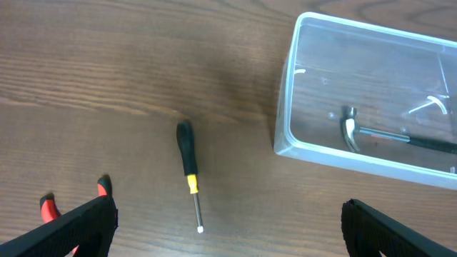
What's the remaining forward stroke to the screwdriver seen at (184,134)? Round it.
Close to 22 cm.

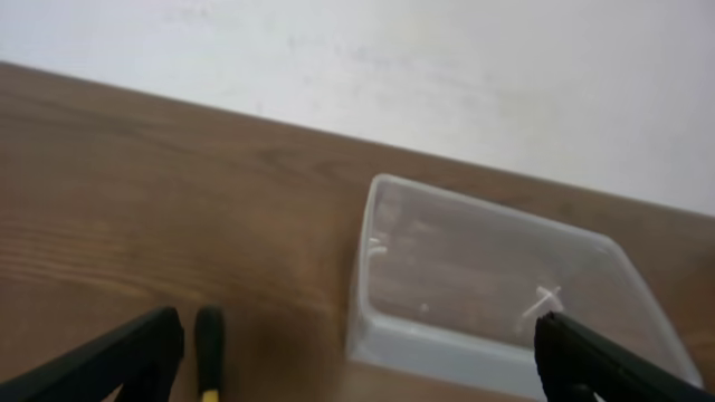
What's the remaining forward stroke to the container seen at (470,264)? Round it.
Close to 33 cm.

